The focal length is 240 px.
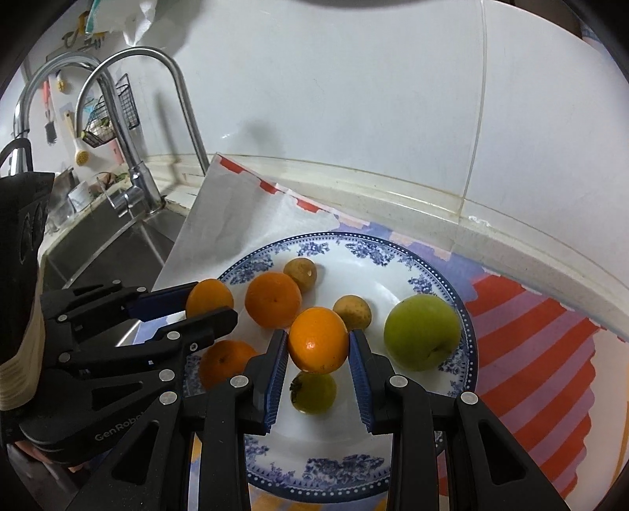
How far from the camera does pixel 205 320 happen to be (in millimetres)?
124

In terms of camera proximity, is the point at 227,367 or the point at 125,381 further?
the point at 227,367

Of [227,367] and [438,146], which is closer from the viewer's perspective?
[227,367]

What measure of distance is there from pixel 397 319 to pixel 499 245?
0.427 ft

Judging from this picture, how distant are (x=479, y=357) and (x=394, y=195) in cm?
16.3

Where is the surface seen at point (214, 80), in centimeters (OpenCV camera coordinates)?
(-13.6, -25.0, 22.3)

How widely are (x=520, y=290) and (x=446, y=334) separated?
0.127 metres

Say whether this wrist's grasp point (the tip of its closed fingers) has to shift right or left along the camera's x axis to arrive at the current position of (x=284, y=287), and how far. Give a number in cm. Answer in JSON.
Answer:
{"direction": "left", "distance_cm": 2.4}

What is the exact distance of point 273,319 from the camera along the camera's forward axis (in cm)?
16.4

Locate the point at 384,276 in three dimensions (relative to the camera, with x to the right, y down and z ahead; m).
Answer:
(0.056, 0.005, 0.201)

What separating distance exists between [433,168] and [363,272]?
11.3 centimetres

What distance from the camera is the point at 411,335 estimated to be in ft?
0.413

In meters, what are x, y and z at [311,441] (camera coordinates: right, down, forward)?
(-0.004, 0.104, 0.121)

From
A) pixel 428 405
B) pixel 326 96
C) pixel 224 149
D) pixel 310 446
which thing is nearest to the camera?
pixel 428 405

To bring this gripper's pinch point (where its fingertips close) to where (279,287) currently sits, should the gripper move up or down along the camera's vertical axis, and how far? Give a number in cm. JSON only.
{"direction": "up", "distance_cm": 2.5}

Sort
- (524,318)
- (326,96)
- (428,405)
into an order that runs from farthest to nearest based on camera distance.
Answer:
1. (326,96)
2. (524,318)
3. (428,405)

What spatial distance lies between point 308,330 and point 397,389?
0.050 meters

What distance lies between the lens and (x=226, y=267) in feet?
0.787

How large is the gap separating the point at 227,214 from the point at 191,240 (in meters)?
0.046

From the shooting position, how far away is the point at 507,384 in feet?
0.411

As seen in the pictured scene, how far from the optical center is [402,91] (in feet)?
0.479

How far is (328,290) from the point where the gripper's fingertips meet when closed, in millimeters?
74

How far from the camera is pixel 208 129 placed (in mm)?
297

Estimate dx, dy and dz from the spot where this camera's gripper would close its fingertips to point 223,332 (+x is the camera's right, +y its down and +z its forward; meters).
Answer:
(-0.060, 0.002, 0.009)

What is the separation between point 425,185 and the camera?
7.73 inches

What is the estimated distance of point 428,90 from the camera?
13.4 cm

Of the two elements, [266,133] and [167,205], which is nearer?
[266,133]
